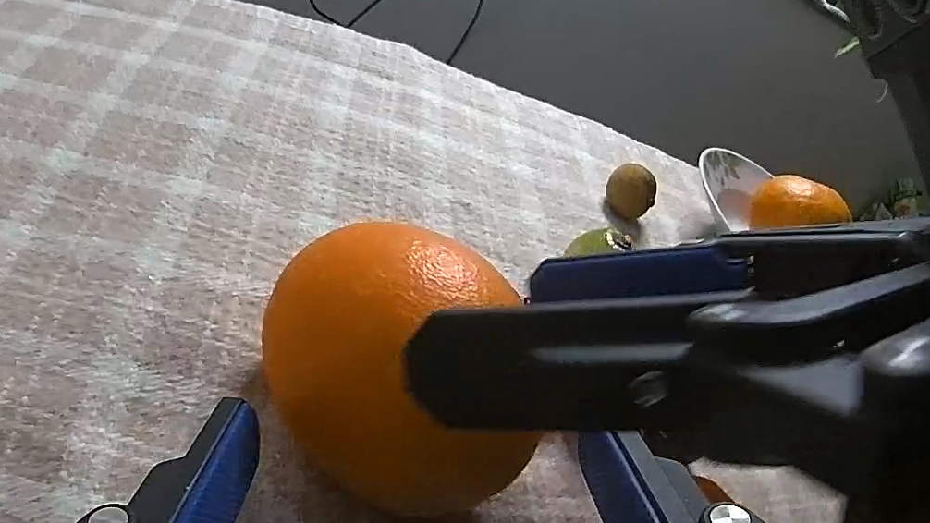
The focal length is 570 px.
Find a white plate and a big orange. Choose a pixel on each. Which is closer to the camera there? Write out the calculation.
White plate: at (730, 179), depth ≈ 34.0 cm
Big orange: at (349, 299), depth ≈ 11.3 cm
Compare the depths: 11.3 < 34.0
Closer: big orange
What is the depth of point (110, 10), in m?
0.242
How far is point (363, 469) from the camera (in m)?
0.109
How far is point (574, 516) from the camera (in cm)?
15.2
